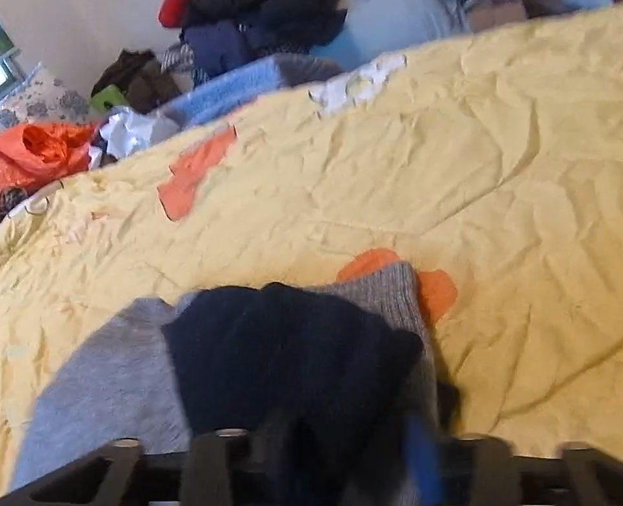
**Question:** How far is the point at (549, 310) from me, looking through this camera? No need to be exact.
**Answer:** About 179 mm.

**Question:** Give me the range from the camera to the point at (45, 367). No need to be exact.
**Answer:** About 362 mm.

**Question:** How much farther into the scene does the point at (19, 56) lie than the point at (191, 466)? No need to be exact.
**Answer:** About 2048 mm.

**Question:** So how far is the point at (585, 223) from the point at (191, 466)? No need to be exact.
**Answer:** About 202 mm.

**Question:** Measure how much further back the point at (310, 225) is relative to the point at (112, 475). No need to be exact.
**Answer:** About 248 mm.

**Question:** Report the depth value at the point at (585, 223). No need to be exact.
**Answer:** About 202 mm.

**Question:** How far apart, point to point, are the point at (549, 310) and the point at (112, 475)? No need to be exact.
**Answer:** About 171 mm.

